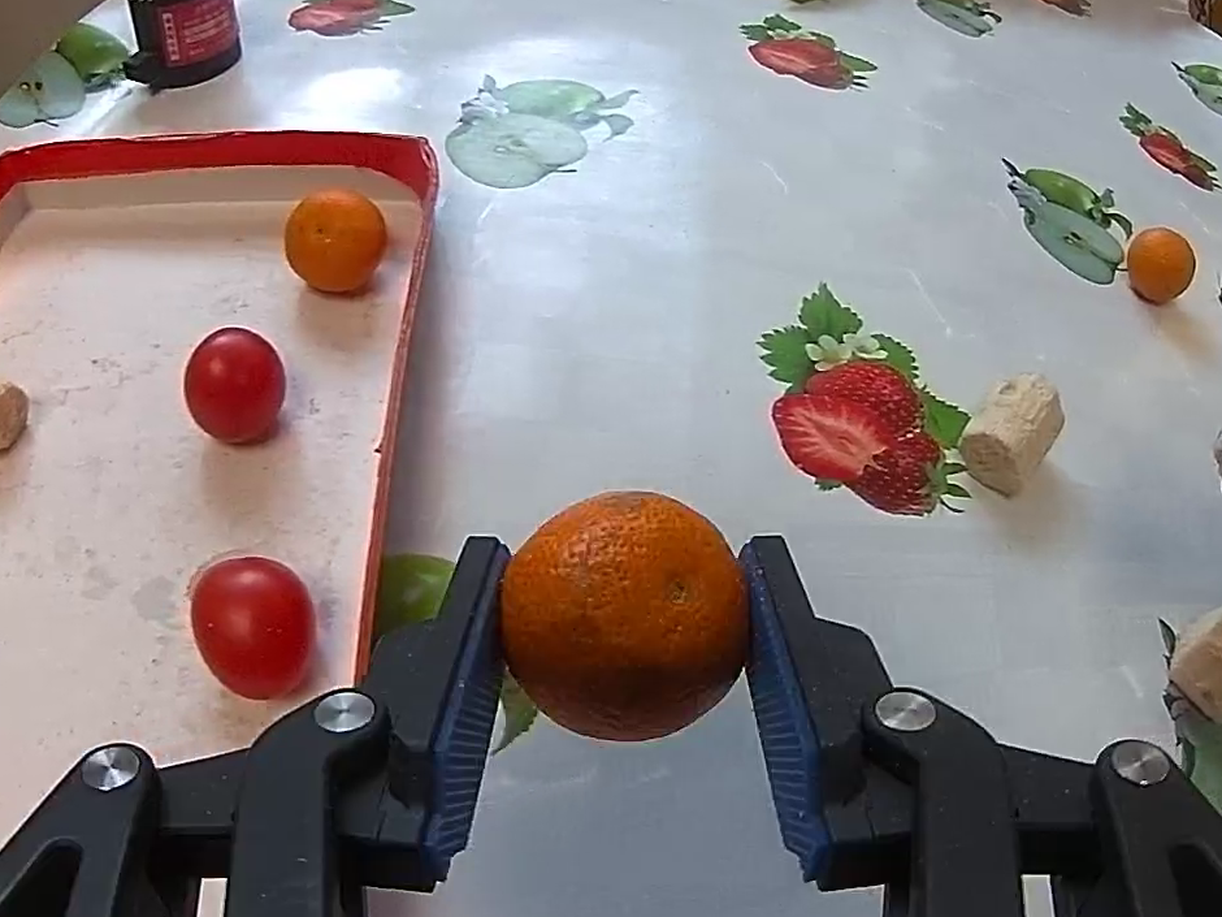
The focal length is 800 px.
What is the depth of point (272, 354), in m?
0.217
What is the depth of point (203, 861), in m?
0.064
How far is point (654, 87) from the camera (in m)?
0.384
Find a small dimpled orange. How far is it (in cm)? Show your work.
Position in the image: (334, 238)
Opposite edges: (320, 294), (349, 190)
Apparent size = sqrt((349 - 320)**2 + (294 - 190)**2) = 108 px
Actual size ~ 3.6 cm
Depth = focal length * actual size / apparent size = 800 * 3.6 / 108 = 26.7 cm
